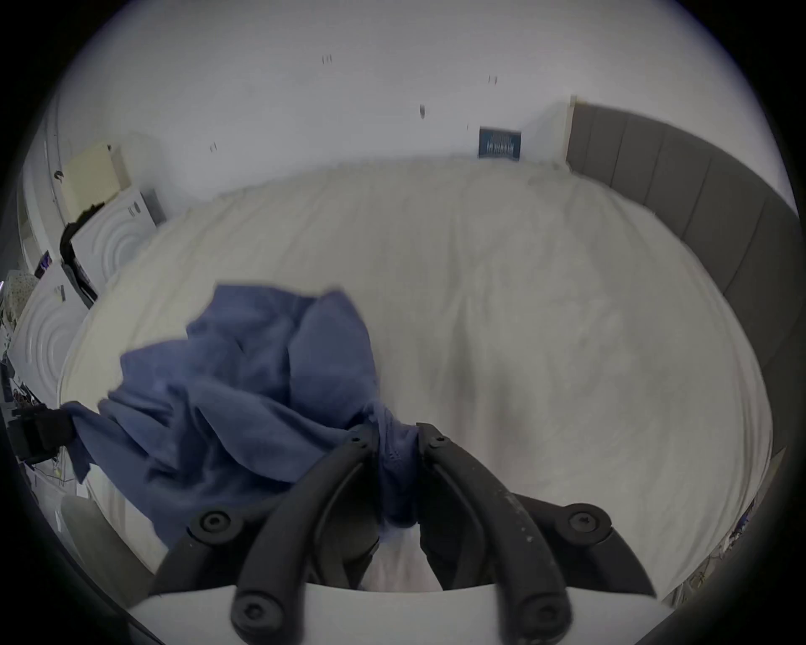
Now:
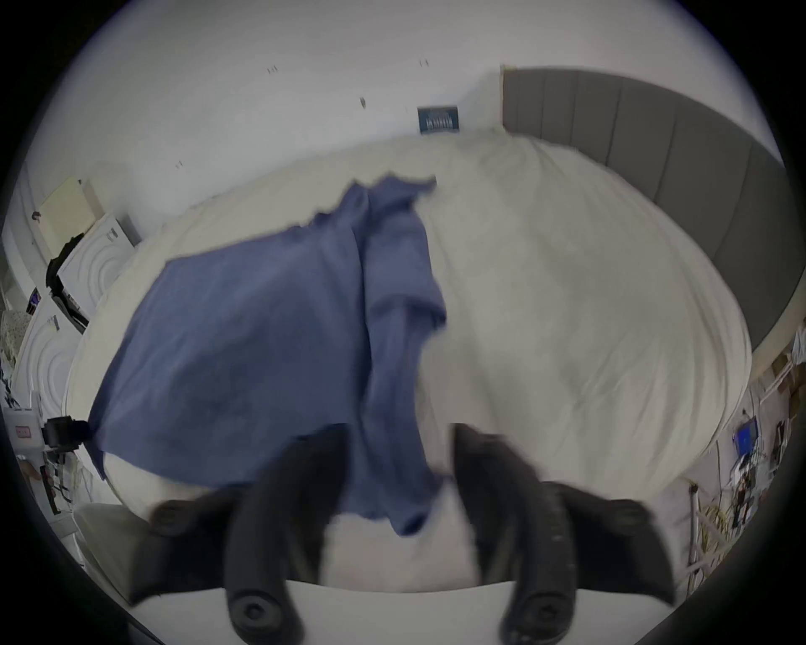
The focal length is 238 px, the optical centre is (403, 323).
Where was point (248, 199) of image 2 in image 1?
[283, 202]
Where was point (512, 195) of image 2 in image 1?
[609, 273]
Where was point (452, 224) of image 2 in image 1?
[556, 311]
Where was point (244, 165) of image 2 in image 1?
[283, 159]
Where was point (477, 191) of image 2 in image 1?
[573, 259]
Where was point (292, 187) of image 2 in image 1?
[339, 199]
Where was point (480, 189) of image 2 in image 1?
[576, 256]
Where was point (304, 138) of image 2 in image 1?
[352, 140]
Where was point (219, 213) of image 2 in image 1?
[248, 212]
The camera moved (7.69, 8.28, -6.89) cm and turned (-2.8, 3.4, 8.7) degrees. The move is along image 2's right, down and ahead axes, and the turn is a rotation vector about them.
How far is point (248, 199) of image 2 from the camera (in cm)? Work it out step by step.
In image 1: (283, 202)
Lens distortion: too large to triangulate
Depth ≈ 52.1 cm
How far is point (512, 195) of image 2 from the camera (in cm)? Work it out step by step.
In image 1: (609, 273)
Lens distortion: too large to triangulate
Depth ≈ 31.9 cm
